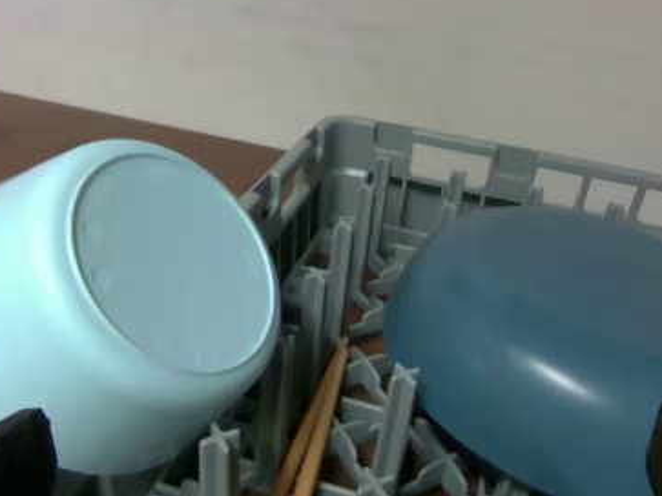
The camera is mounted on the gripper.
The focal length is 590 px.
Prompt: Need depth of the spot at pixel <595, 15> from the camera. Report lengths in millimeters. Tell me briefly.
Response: The spot at pixel <595, 15> appears at a camera distance of 505 mm.

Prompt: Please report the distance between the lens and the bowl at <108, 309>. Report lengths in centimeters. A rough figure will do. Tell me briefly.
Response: The bowl at <108, 309> has a depth from the camera of 17 cm.

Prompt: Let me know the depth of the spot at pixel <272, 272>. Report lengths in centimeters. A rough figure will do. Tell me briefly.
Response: In this image, the depth of the spot at pixel <272, 272> is roughly 24 cm.

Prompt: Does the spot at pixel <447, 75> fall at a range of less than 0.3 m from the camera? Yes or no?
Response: no

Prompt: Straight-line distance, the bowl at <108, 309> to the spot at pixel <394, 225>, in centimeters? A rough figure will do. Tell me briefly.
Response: The straight-line distance between the bowl at <108, 309> and the spot at pixel <394, 225> is 34 cm.

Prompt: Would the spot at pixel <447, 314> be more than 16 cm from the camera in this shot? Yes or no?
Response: yes

